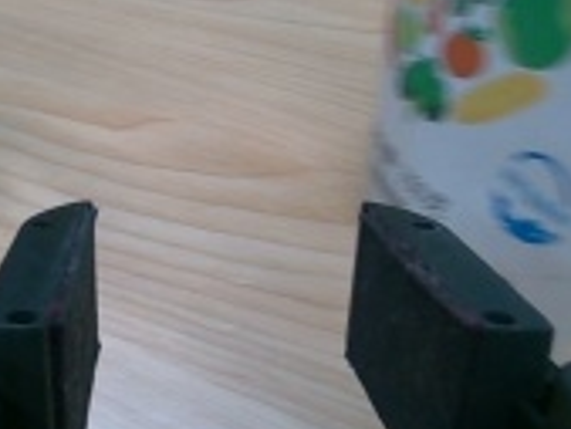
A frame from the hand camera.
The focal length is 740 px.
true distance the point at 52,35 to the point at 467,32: 17.6 cm
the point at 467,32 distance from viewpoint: 15.7 cm
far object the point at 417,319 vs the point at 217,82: the point at 217,82
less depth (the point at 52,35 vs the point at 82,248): the point at 82,248
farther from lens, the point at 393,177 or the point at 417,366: the point at 393,177
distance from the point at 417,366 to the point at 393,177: 10.4 cm
